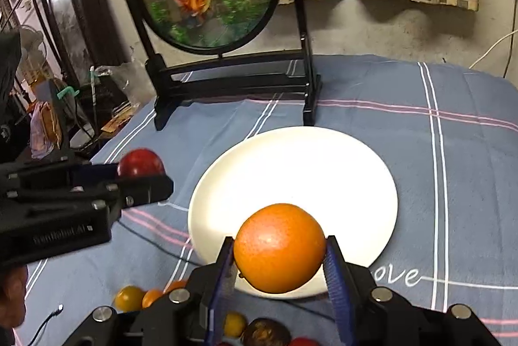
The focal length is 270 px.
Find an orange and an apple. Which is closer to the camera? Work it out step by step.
Orange: pixel (279, 246), depth: about 9.8 cm
Apple: pixel (140, 162), depth: about 16.4 cm
Comparison: 9.8 < 16.4
Closer: orange
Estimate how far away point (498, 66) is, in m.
0.75
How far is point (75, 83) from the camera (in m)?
1.41
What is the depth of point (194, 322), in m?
0.07
